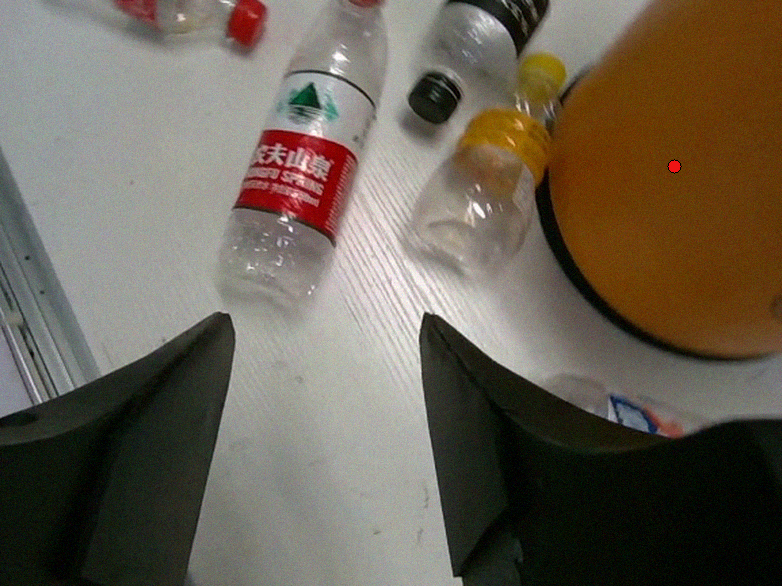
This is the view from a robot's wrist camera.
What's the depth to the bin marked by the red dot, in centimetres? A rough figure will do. 23 centimetres.
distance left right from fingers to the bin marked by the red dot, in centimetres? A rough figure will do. 15 centimetres to the right.
